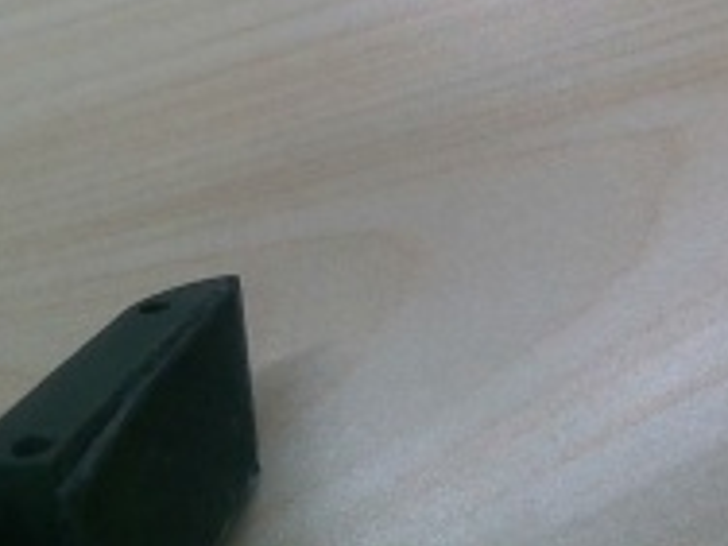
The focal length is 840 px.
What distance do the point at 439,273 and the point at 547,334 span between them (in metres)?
0.017

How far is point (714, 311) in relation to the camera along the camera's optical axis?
0.105 meters

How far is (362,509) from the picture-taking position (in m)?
0.100

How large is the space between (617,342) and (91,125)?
8.4 centimetres

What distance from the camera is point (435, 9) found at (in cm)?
13.7

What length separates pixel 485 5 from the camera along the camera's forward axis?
13.7 centimetres

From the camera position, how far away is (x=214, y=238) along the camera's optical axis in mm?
121

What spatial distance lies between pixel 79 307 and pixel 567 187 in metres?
0.068

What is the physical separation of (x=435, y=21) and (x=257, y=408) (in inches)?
2.71

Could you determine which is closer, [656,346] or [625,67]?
[656,346]

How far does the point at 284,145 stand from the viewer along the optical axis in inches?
5.02

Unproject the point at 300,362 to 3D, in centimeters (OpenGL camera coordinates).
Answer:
(-0.8, -1.1, -11.0)

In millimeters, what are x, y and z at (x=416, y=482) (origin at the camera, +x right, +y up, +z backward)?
(6, -25, -100)

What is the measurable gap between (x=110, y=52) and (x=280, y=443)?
0.073 m

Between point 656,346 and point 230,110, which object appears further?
point 230,110

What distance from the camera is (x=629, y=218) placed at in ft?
0.373

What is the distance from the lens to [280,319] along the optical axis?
0.113 meters

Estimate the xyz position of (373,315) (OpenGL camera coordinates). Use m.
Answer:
(0.002, -0.006, -0.112)

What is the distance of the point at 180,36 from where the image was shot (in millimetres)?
141

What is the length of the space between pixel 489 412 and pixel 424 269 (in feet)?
0.073

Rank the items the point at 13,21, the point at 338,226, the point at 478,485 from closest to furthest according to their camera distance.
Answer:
1. the point at 478,485
2. the point at 338,226
3. the point at 13,21

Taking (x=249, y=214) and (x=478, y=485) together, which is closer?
(x=478, y=485)

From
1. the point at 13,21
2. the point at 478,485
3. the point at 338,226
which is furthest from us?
the point at 13,21
